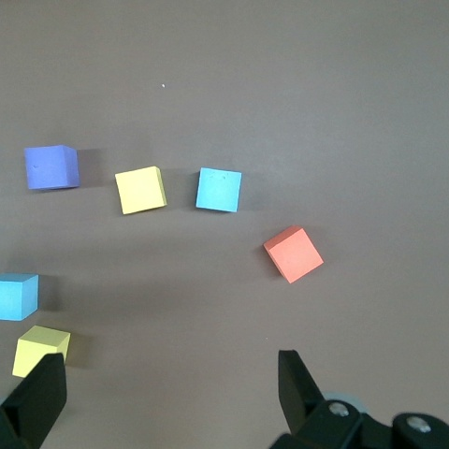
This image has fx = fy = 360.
Operator: With a barrier placed midway between the purple block @ <50, 166> and the yellow block @ <140, 186>, which side of it in the image, left or right, would the arm reach to grab the yellow block @ <140, 186>?
Robot: Right
Operator: Right or left: which direction should I push the purple block @ <50, 166> to widen its gap from the photo's centre line?
Robot: Left
Operator: If the light blue cube @ <9, 292> were turned to face the yellow block @ <140, 186>, would it be facing to the right or left in the photo?
Robot: Right
Operator: To get the light blue cube @ <9, 292> centred in the shot as soon as possible, should the camera turn left or right?
Robot: Left
